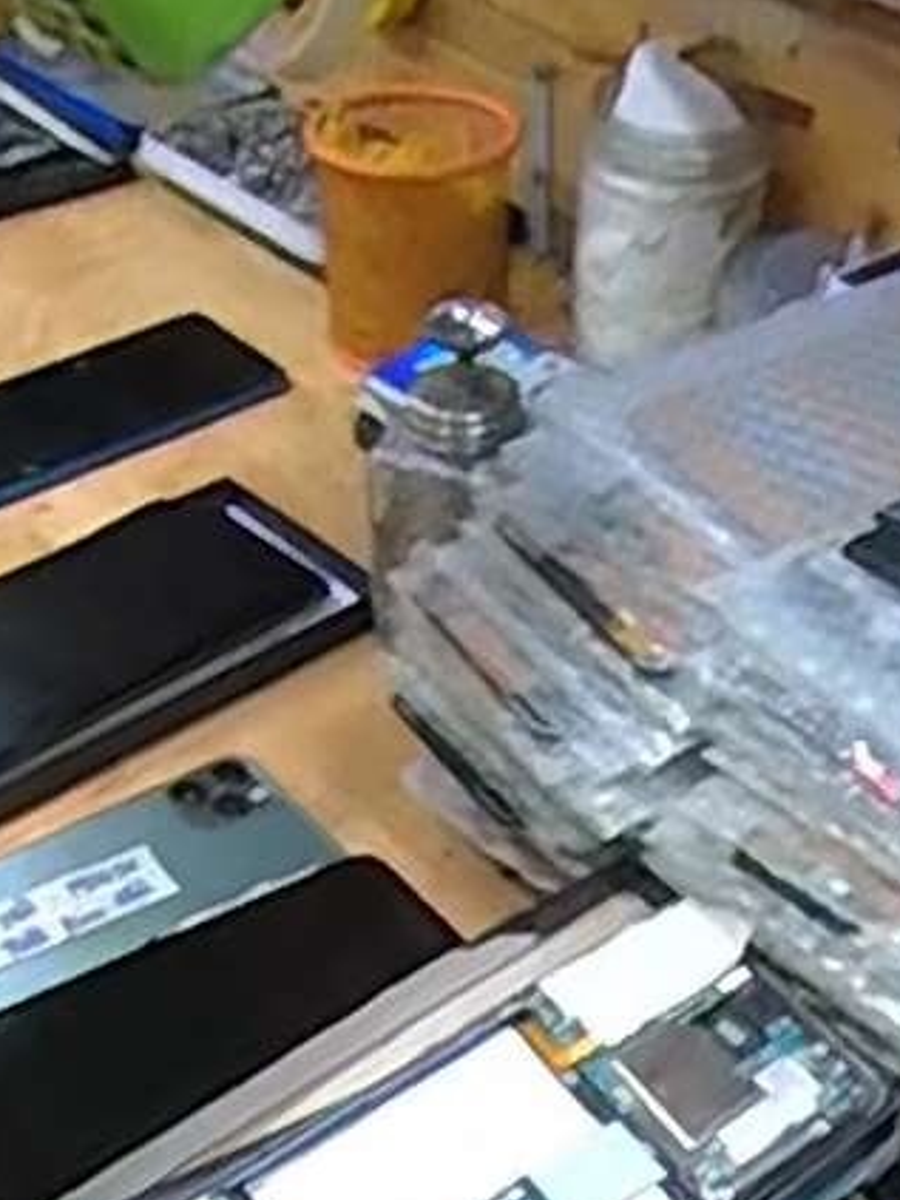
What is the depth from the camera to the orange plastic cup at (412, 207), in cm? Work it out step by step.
Opposite edges: (373, 84), (371, 363)
Actual size parallel to the image plane ≈ 11.8 cm
Size in pixels = sqrt((373 - 371)^2 + (363 - 84)^2) = 279 px
Focal length ≈ 1770 px
Depth = focal length * actual size / size in pixels = 1770 * 11.8 / 279 = 74.9 cm
